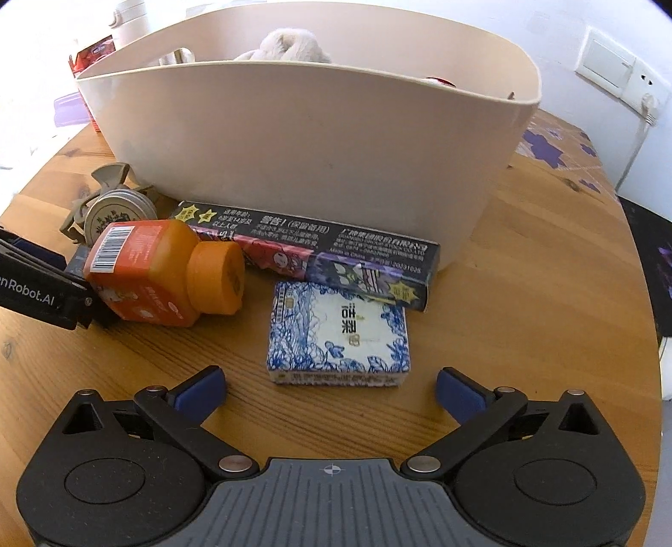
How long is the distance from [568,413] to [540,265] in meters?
0.15

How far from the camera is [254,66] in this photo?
9.0 centimetres

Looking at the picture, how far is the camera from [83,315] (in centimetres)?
12.7

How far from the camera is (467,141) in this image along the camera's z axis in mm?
94

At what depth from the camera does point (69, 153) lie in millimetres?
289

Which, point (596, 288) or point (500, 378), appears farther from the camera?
point (596, 288)

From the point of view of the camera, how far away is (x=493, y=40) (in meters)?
0.17

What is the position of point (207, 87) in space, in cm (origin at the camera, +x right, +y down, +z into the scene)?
(-5.0, -7.4, 10.4)

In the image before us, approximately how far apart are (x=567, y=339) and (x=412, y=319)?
10.2 cm

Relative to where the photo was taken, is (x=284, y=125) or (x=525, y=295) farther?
(x=525, y=295)

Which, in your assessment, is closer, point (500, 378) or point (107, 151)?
point (500, 378)

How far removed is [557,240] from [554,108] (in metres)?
0.30

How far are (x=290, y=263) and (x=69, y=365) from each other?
15.1cm

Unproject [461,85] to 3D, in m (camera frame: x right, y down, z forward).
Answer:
(0.103, -0.154, 0.215)

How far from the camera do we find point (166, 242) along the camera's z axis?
0.419 ft

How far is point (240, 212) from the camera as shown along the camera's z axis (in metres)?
0.16

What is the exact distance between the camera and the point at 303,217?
0.15 m
